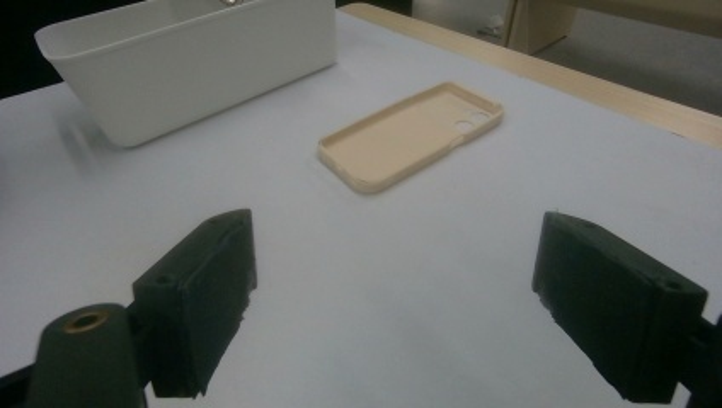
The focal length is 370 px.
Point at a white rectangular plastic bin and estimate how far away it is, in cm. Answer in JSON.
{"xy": [194, 58], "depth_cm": 33.7}
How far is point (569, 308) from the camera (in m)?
0.09
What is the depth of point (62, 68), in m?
0.29
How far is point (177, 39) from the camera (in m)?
0.32
